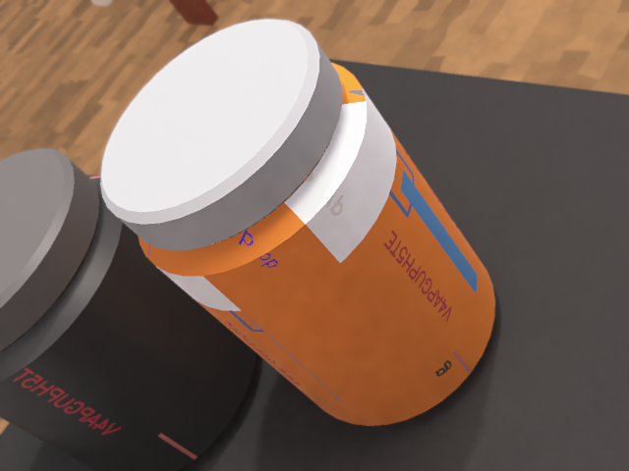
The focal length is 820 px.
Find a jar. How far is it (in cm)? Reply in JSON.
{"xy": [301, 223], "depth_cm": 18.8}
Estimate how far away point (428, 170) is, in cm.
31.4
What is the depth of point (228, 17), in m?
2.539
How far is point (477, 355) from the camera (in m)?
0.245
